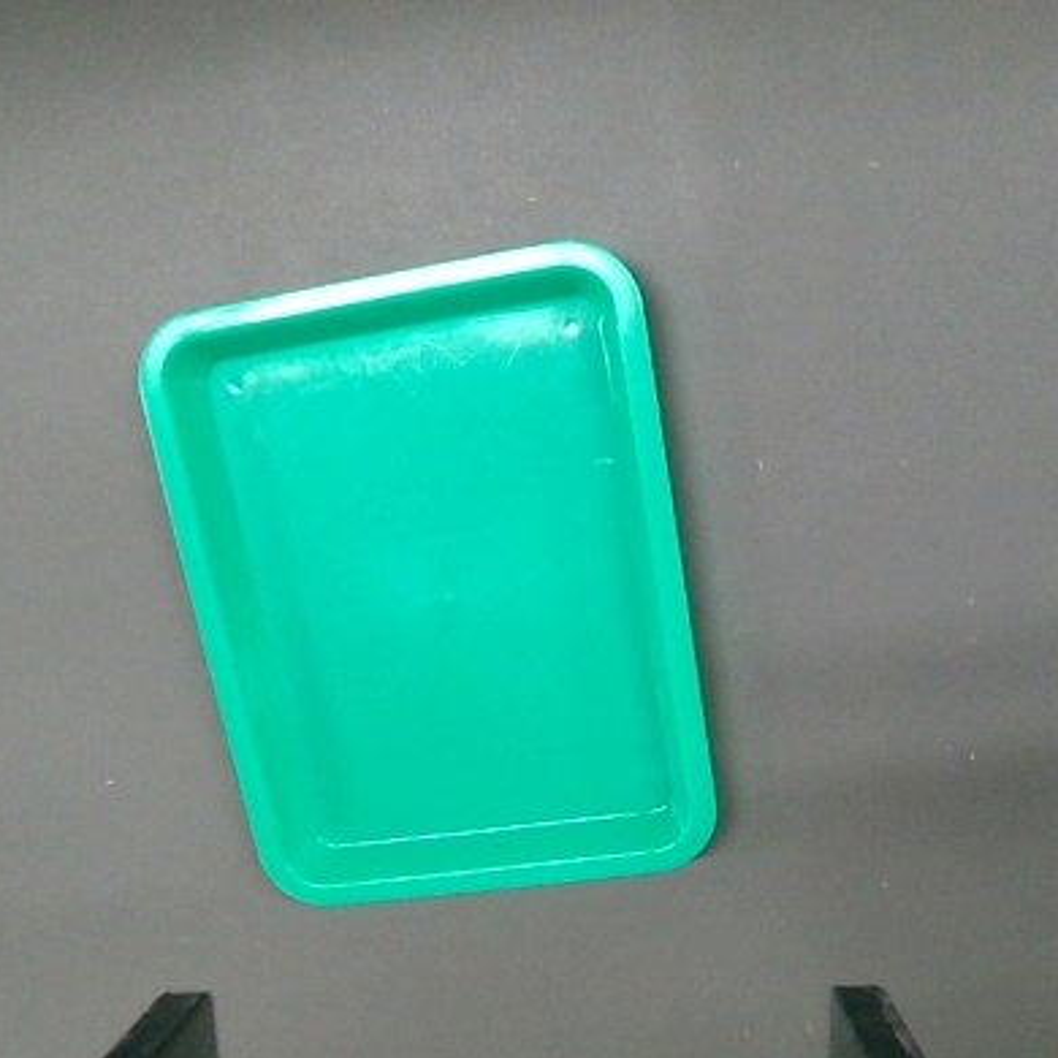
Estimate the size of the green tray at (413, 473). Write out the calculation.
Actual span: about 33.0 cm
Edges: (379, 279), (493, 886)
Span in the image = sqrt((493 - 379)^2 + (886 - 279)^2) = 618 px
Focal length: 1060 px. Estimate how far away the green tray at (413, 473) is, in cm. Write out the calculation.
Depth = focal length * actual span / span in the image = 1060 * 33.0 / 618 = 56.6 cm
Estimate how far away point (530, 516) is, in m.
0.569
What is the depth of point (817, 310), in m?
0.527
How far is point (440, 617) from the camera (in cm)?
58.9
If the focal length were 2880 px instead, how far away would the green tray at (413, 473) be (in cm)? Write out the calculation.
Depth = focal length * actual span / span in the image = 2880 * 33.0 / 618 = 153.8 cm
